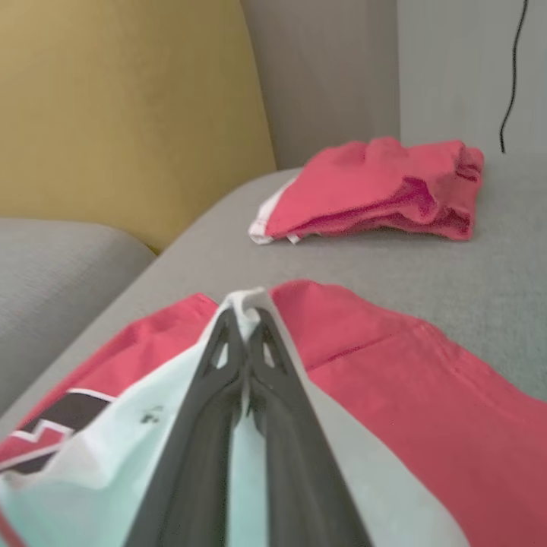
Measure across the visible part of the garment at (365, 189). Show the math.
Real size ≈ 16.1 cm
Endpoints: (277, 191), (479, 187)
Size in pixels = sqrt((479 - 277)^2 + (191 - 187)^2) = 202 px
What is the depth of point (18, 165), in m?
0.650
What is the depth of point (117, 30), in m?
0.429
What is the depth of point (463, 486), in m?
0.131
